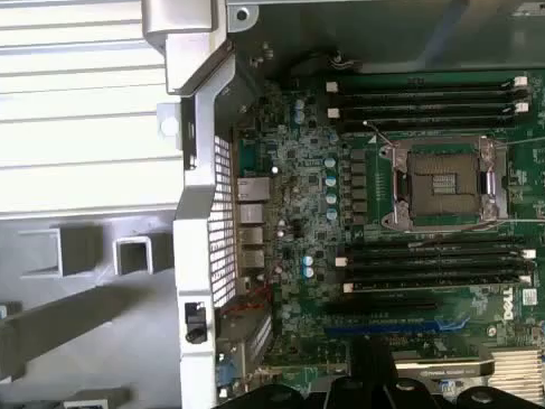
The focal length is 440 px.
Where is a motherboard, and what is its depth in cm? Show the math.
Pixel: (433, 212)
Edges: (425, 74), (432, 380)
Size in pixels = √((432 - 425)² + (380 - 74)²) = 306 px
True size ≈ 23.6 cm
Distance = focal length · true size / size in pixels = 440 · 23.6 / 306 = 33.9 cm
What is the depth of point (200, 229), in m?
0.21
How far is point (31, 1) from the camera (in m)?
0.37
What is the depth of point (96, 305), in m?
0.35
